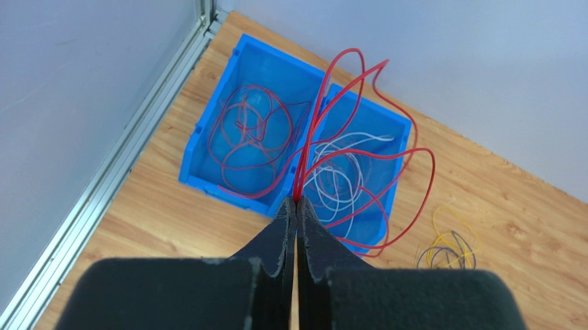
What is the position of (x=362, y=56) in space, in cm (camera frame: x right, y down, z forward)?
(12.1, -21.1, 56.2)

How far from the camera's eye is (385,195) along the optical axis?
0.46 m

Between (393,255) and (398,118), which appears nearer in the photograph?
(398,118)

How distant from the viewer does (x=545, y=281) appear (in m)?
0.64

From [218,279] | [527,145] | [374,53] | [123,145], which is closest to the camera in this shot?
[218,279]

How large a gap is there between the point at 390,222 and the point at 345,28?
0.37 m

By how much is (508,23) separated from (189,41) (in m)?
0.54

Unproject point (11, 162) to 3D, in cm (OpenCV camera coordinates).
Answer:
(-30.3, -0.6, 31.3)

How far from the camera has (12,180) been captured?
1.068 ft

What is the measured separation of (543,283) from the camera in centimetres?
63.5

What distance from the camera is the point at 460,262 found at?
592 millimetres

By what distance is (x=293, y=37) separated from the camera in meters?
0.59

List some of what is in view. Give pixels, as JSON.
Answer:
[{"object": "red cable", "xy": [307, 155]}]

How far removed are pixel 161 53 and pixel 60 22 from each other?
0.24 metres

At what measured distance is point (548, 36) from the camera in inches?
16.07

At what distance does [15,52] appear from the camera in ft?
0.85

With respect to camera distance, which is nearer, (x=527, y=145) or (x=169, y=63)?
(x=169, y=63)

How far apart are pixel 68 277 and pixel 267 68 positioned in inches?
16.81
